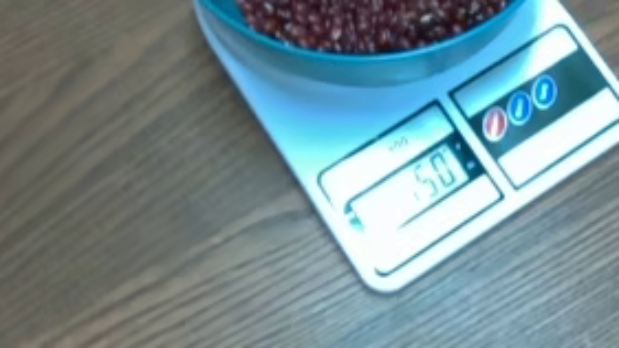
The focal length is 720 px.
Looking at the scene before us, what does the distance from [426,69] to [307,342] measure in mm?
136

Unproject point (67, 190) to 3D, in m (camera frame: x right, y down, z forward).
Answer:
(-0.116, 0.008, 0.365)

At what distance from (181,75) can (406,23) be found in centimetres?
12.7

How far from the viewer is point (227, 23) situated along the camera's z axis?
0.875 ft

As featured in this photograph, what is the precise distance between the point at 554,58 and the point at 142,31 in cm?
21.1

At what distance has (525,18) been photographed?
336mm

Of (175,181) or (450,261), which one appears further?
(175,181)

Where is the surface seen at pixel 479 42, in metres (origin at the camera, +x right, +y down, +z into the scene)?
(0.065, -0.050, 0.269)

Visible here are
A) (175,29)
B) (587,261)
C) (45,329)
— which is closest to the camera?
(587,261)

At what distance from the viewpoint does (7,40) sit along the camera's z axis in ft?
1.299

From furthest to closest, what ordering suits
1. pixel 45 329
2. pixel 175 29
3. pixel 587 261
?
pixel 175 29 → pixel 45 329 → pixel 587 261

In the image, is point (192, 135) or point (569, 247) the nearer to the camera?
point (569, 247)

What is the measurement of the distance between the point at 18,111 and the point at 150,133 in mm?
70

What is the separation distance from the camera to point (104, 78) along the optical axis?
382 mm

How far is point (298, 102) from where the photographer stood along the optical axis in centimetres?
33.7

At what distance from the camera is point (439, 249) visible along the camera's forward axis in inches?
12.43

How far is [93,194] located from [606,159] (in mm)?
250

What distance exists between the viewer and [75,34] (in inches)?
15.44

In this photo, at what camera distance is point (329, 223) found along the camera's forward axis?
0.324 m

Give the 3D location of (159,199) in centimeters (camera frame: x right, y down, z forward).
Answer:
(-7.1, 1.2, 35.7)

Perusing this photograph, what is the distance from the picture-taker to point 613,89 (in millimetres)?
325

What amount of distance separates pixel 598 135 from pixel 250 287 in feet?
0.581
